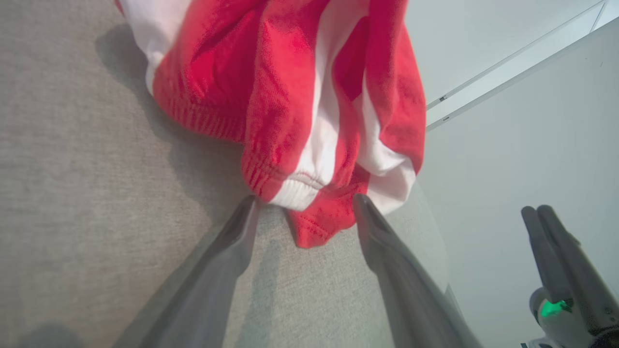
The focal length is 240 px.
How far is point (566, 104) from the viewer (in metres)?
0.648

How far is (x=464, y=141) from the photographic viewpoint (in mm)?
875

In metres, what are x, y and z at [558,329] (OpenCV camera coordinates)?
(0.170, 0.099, 0.150)

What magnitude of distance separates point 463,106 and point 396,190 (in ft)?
3.125

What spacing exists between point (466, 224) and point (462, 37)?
671 millimetres

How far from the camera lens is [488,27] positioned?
0.779m

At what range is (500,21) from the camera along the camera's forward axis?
76.0 centimetres

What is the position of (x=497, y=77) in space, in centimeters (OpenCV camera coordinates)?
(71.4, -40.8, 87.4)

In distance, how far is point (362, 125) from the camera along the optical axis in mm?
114

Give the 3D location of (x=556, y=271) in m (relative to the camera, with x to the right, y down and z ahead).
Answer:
(0.160, 0.057, 0.146)

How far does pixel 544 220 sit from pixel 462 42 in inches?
37.13

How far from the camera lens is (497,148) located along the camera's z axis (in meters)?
0.834

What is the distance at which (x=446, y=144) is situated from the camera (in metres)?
0.863

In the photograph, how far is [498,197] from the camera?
80.0cm

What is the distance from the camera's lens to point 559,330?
0.149 m
